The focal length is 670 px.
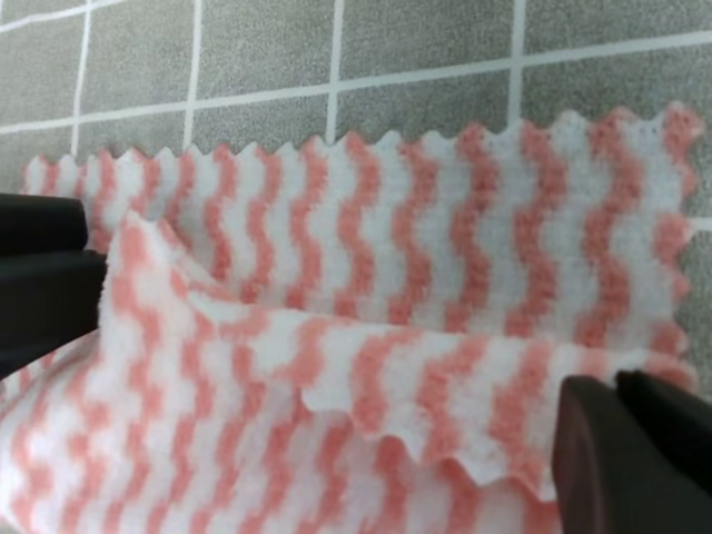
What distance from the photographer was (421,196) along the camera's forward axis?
16.7cm

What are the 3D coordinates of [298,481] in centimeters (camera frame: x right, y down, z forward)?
(-1.0, 4.4, 15.4)

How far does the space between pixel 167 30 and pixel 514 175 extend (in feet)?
0.408

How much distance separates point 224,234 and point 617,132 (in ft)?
0.346

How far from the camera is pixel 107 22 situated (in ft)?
0.750

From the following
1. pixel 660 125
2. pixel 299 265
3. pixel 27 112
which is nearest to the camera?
pixel 660 125

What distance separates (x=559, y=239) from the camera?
15.0 centimetres

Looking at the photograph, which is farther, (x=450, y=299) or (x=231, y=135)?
(x=231, y=135)

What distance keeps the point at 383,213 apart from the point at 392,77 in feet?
0.119

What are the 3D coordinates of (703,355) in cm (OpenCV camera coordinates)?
(7.1, 1.3, 13.5)

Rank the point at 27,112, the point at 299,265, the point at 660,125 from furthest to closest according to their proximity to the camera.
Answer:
the point at 27,112 > the point at 299,265 > the point at 660,125

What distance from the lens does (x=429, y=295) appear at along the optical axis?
0.162 metres

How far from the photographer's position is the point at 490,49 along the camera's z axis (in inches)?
6.48

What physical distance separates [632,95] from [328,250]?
79 millimetres

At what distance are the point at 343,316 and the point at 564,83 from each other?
0.076m

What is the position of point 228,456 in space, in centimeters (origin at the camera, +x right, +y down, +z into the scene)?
(-2.8, 4.1, 16.3)

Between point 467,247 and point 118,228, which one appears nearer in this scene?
point 467,247

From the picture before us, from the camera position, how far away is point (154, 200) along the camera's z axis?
0.208 metres

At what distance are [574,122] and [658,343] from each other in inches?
2.03

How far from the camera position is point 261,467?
6.25 inches

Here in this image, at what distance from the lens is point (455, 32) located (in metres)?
0.169

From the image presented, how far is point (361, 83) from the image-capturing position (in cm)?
18.0

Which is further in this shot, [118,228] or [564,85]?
[118,228]
